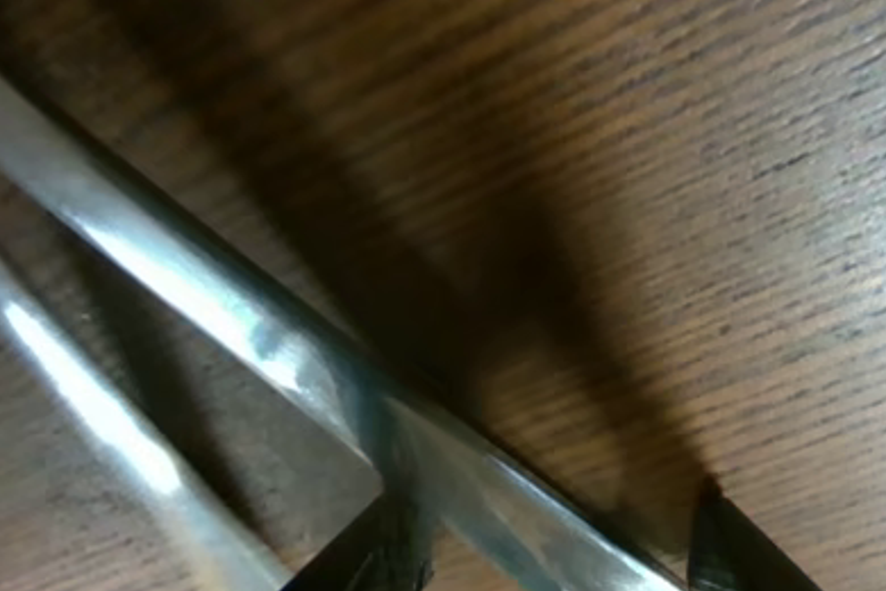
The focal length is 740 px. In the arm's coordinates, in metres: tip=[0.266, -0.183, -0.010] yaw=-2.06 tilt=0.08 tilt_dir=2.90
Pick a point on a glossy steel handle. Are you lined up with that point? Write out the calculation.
Glossy steel handle: pixel (237, 308)
Spot straight below the gripper: (546, 526)
Error right in the picture ≈ -0.033 m
Error up in the picture ≈ 0.034 m
Picture right, in the arm's axes = (cos(yaw), sin(yaw)) = (cos(-2.06), sin(-2.06)) = (-0.470, -0.883)
Picture up, in the arm's axes = (-sin(yaw), cos(yaw)) = (0.883, -0.470)
Move = error right × picture right + error up × picture up = -0.033 × (-0.470, -0.883) + 0.034 × (0.883, -0.470) = (0.046, 0.013) m
Goal = tip + move = (0.266, -0.183) + (0.046, 0.013) = (0.312, -0.170) m
Length of the move = √(0.046² + 0.013²) = 0.048 m
Lined up (within 0.02 m)? 0.048 ≥ 0.02, so no
